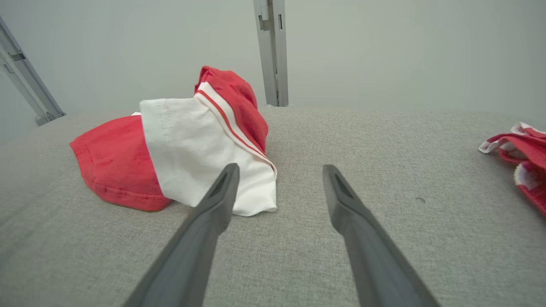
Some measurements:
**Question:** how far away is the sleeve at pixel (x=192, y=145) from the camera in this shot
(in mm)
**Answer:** Close to 165 millimeters.

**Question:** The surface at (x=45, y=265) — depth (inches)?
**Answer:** Roughly 7.2 inches from the viewpoint.

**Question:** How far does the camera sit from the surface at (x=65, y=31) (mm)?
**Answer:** It's 708 millimeters away.

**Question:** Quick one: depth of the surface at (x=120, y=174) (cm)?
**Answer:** Around 21.9 centimeters.

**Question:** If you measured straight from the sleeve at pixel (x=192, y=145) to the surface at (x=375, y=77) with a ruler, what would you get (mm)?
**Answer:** About 598 millimeters, straight-line.

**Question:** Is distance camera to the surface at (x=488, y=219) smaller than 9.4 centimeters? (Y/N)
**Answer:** N

